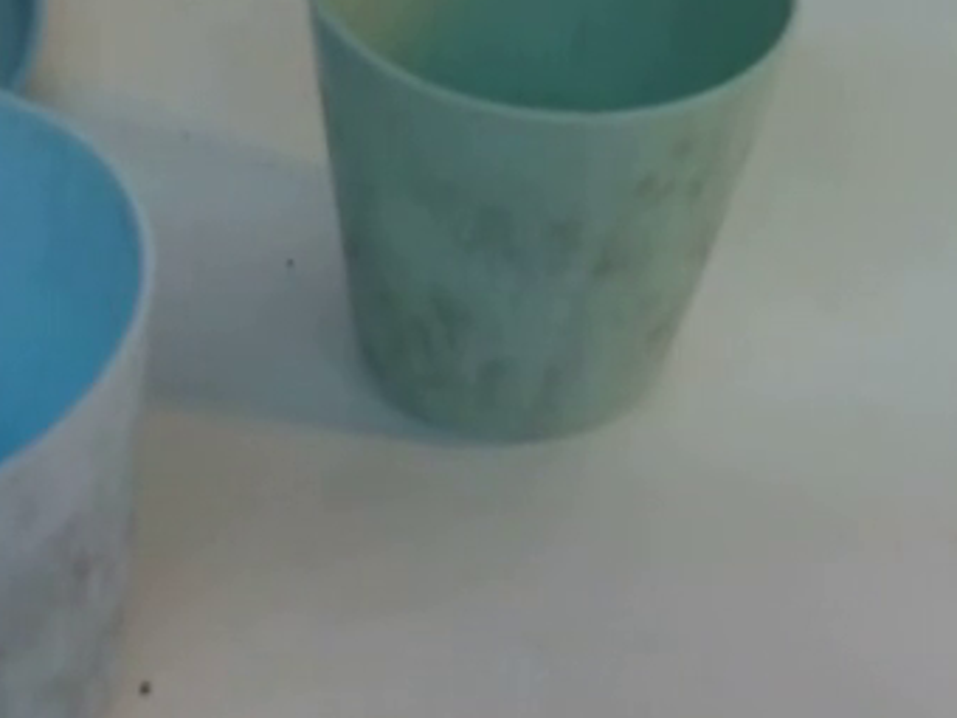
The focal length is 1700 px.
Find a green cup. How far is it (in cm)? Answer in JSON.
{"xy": [550, 15], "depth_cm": 31.8}
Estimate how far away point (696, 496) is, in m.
0.315
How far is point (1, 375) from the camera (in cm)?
24.9
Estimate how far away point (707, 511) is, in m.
0.313
